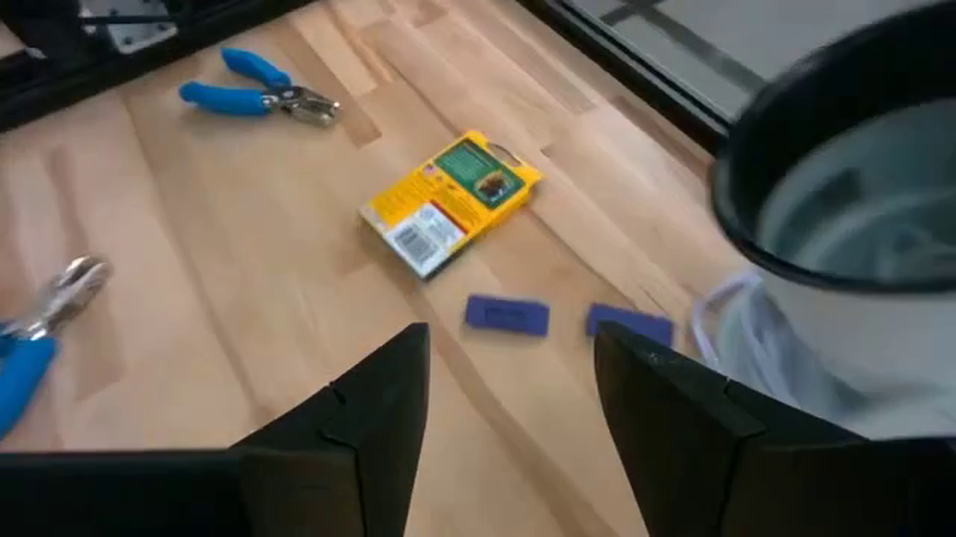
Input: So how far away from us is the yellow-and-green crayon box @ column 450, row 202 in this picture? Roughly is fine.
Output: Around 0.34 meters
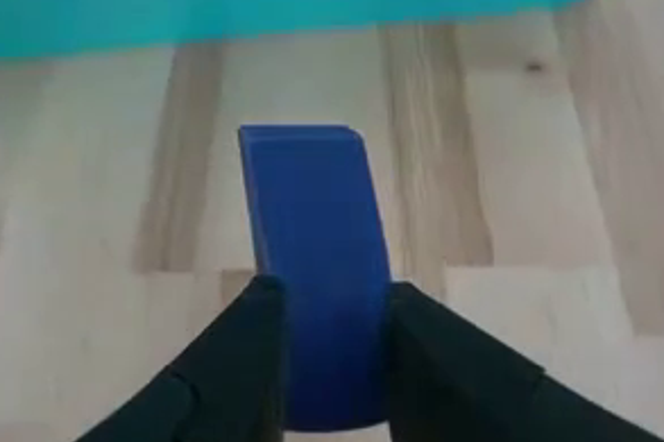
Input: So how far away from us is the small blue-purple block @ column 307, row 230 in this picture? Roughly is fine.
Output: Around 0.11 meters
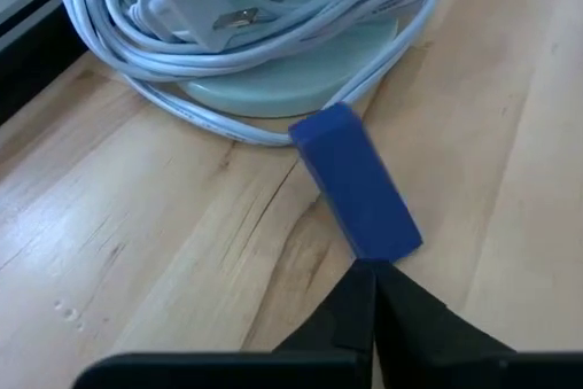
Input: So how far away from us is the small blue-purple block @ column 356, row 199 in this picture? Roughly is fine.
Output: Around 0.11 meters
